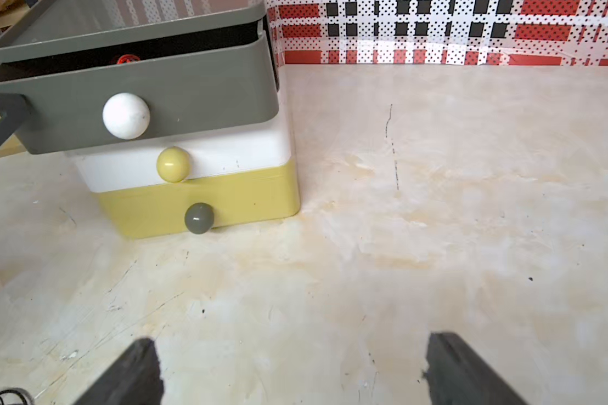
Hey, can you tell whether the gripper is left or right of the round white knob at pixel (124, 113) in this picture?

right

is the yellow knob at pixel (172, 164) left of the gripper?

yes

Is the glossy round knob at pixel (201, 214) located left or right of the gripper in the camera view?

left

Using the round white knob at pixel (124, 113) as the anchor, which vertical direction in the image is the glossy round knob at pixel (201, 214)? Answer up or down.

down

